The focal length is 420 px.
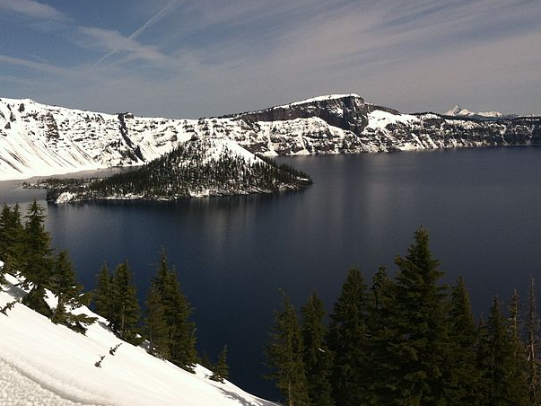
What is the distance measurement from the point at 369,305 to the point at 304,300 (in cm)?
4082

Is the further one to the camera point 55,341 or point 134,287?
point 134,287

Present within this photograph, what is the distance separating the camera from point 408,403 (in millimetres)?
19692

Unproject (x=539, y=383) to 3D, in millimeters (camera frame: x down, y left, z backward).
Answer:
(11890, -17674, -27693)

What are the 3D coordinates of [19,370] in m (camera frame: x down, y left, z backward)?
(5.62, 8.42, -14.17)

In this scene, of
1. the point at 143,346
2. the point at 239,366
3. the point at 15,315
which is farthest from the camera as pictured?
the point at 239,366

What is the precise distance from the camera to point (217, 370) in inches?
1599

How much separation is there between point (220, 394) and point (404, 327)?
603 inches

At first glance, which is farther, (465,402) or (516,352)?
(516,352)

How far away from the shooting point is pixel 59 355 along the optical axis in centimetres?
1789

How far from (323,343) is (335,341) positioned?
1.28m

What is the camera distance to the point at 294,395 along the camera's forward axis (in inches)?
1093

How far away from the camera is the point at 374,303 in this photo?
35.5m

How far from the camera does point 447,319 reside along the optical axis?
21620mm

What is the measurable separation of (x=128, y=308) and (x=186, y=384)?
17669 mm

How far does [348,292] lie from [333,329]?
13.6 ft

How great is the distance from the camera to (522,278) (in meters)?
78.5

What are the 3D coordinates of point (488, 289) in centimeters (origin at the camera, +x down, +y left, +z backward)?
(1506, -3779, -7323)

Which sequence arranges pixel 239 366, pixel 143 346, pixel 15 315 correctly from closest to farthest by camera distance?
pixel 15 315 < pixel 143 346 < pixel 239 366

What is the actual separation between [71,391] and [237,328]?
183 feet

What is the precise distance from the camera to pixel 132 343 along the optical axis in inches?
1643

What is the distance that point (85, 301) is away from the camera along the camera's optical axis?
106 feet

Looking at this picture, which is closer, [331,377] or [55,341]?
[55,341]
